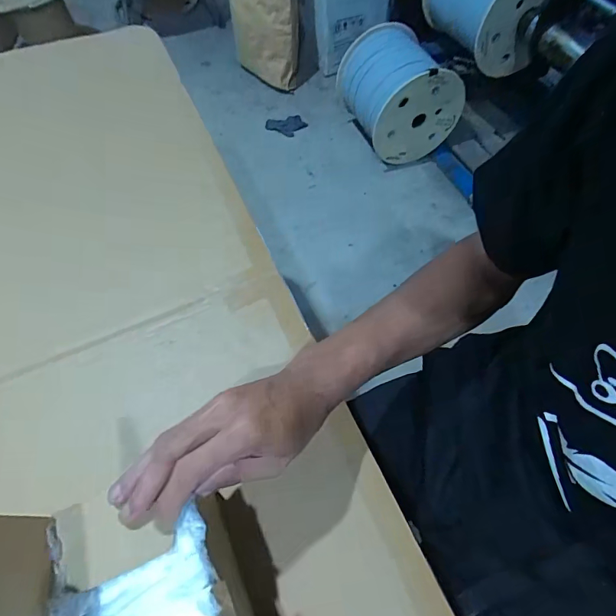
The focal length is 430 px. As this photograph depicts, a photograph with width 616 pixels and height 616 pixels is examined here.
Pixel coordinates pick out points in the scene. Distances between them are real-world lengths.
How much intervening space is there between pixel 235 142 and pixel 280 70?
0.50m

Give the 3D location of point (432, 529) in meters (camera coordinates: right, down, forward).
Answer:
(0.129, 0.229, 0.442)

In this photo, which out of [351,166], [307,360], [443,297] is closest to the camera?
[307,360]

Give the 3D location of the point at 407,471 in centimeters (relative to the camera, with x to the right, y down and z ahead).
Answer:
(11.1, 18.2, 47.6)

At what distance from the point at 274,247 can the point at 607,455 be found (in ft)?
3.75

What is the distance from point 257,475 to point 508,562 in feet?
0.85

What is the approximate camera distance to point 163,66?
70.5 centimetres

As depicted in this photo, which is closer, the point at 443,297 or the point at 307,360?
the point at 307,360

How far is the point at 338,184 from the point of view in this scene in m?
1.60

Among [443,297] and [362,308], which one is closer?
[443,297]

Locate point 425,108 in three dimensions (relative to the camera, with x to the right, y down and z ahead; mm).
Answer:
(399, -677, 1452)

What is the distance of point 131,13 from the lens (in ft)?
7.05

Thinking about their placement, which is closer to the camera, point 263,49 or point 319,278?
point 319,278

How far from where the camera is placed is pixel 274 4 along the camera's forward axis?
1.65 m

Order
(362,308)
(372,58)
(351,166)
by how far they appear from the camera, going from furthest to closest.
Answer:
(351,166) → (372,58) → (362,308)

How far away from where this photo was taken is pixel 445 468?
1.505ft

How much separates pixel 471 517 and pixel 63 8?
2.44 meters

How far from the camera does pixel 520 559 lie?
1.255ft

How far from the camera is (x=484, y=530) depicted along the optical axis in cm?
41.3

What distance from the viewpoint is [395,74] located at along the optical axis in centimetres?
139.1

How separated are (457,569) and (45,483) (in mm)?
437

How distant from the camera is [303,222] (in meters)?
1.48

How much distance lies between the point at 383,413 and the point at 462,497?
0.12 metres
